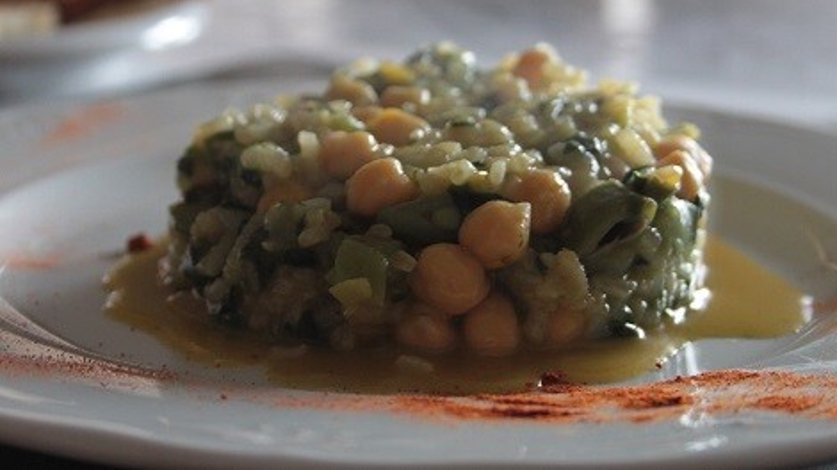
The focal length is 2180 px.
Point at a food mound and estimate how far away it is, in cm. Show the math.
Pixel: (444, 209)
Opposite edges: (171, 214), (706, 203)
Span in pixels = sqrt((706 - 171)^2 + (214 - 203)^2) = 535 px
Real span: about 9.2 cm
Distance from the camera = focal length * real span / span in pixels = 2180 * 9.2 / 535 = 37.5 cm
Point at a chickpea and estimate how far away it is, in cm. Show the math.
Pixel: (449, 278)
Opposite edges: (417, 260), (483, 298)
Span in pixels = sqrt((483 - 417)^2 + (298 - 260)^2) = 76 px
Real span: about 1.3 cm
Distance from the camera = focal length * real span / span in pixels = 2180 * 1.3 / 76 = 37.3 cm
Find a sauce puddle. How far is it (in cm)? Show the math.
Pixel: (458, 372)
Opposite edges: (116, 319), (805, 319)
Span in pixels = 805 - 116 = 689 px
Real span: about 11.9 cm
Distance from the camera = focal length * real span / span in pixels = 2180 * 11.9 / 689 = 37.7 cm
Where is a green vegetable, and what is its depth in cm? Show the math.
Pixel: (606, 218)
Opposite edges: (563, 237), (649, 198)
Span in pixels = sqrt((649 - 563)^2 + (237 - 198)^2) = 94 px
Real span: about 1.6 cm
Distance from the camera = focal length * real span / span in pixels = 2180 * 1.6 / 94 = 37.1 cm
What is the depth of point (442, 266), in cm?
36.3
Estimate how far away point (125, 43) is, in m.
0.52
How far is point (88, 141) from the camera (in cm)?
46.4
